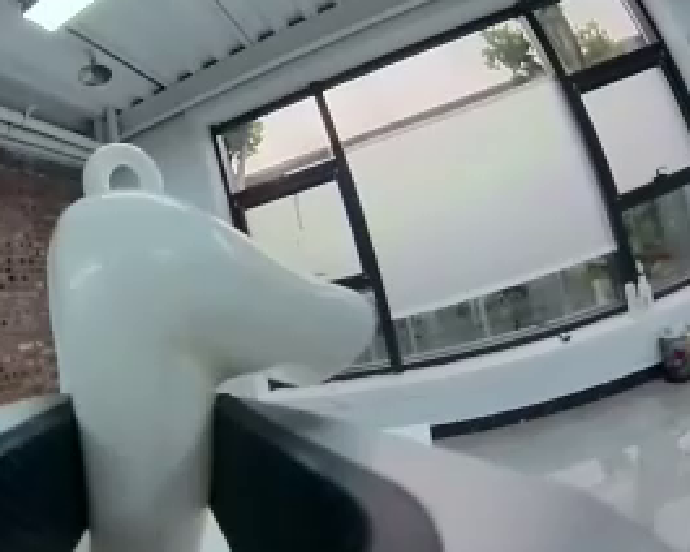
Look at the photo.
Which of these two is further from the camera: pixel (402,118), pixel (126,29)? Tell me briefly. That would be pixel (402,118).
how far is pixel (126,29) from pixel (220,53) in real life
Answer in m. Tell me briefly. Roughly 0.79 metres.
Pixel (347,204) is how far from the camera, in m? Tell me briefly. Maybe 2.90 metres.
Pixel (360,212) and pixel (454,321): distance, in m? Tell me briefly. Approximately 0.98 metres.
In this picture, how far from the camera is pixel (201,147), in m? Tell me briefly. Close to 2.79 metres.
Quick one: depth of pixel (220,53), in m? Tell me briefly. It's roughly 2.49 metres from the lens.
